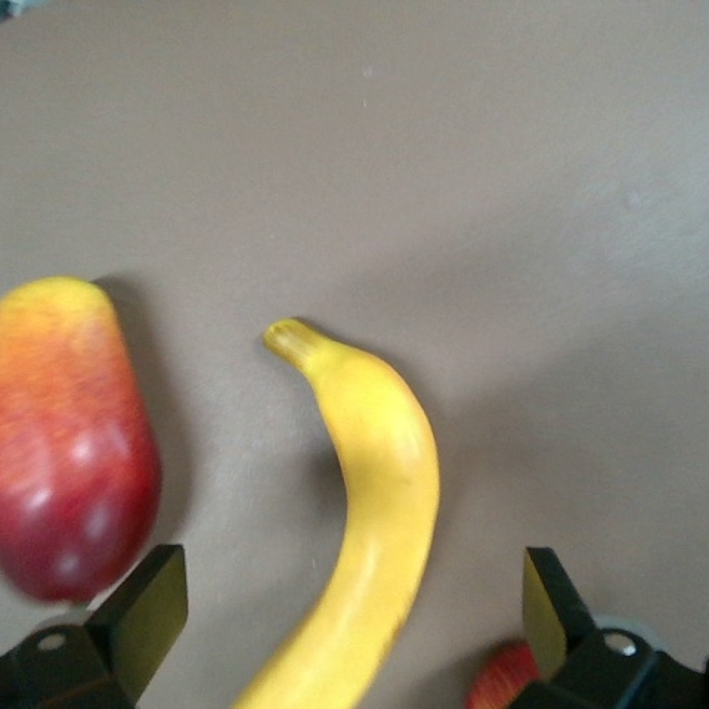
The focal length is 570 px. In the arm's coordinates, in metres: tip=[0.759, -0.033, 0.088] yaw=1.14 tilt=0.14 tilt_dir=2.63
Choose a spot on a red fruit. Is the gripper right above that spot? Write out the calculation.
Red fruit: pixel (58, 457)
Spot straight below the gripper: (361, 537)
Gap right in the image ≈ -0.101 m
Gap up in the image ≈ 0.033 m
Image right, in the arm's axes = (cos(yaw), sin(yaw)) = (cos(1.14), sin(1.14)) = (0.418, 0.909)
Image up, in the arm's axes = (-sin(yaw), cos(yaw)) = (-0.909, 0.418)
Move = gap right × image right + gap up × image up = -0.101 × (0.418, 0.909) + 0.033 × (-0.909, 0.418) = (-0.072, -0.078) m
New position = tip + move = (0.759, -0.033) + (-0.072, -0.078) = (0.687, -0.111) m
Length of the move = √((-0.072)² + (-0.078)²) = 0.106 m
Lined up (within 0.02 m)? 0.106 ≥ 0.02, so no
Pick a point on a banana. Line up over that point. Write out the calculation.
Banana: pixel (328, 663)
Spot straight below the gripper: (361, 537)
Gap right in the image ≈ -0.012 m
Gap up in the image ≈ -0.045 m
Image right, in the arm's axes = (cos(yaw), sin(yaw)) = (cos(1.14), sin(1.14)) = (0.418, 0.909)
Image up, in the arm's axes = (-sin(yaw), cos(yaw)) = (-0.909, 0.418)
Move = gap right × image right + gap up × image up = -0.012 × (0.418, 0.909) + (-0.045) × (-0.909, 0.418) = (0.036, -0.030) m
New position = tip + move = (0.759, -0.033) + (0.036, -0.030) = (0.795, -0.063) m
Length of the move = √(0.036² + (-0.030)²) = 0.047 m
Lined up to begin with (within 0.02 m)? 0.047 ≥ 0.02, so no
